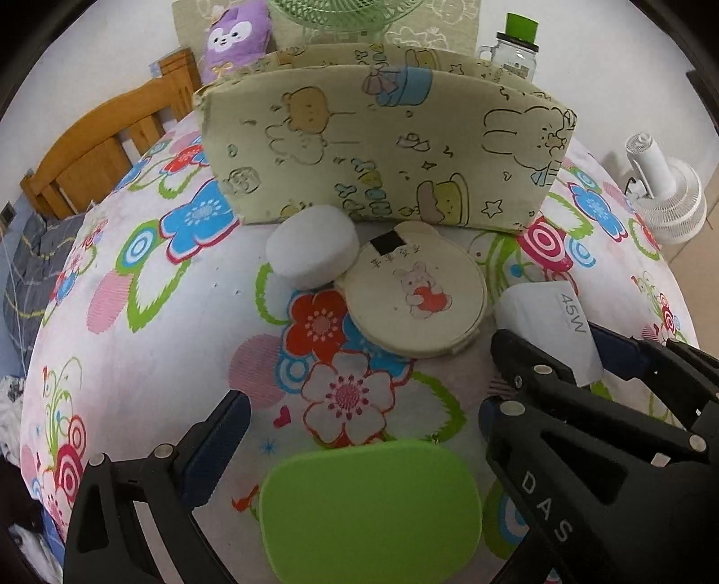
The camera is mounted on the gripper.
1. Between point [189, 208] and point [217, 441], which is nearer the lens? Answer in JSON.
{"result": "point [217, 441]"}
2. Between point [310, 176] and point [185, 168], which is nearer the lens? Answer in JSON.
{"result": "point [310, 176]"}
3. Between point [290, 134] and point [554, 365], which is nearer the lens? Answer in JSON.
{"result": "point [554, 365]"}
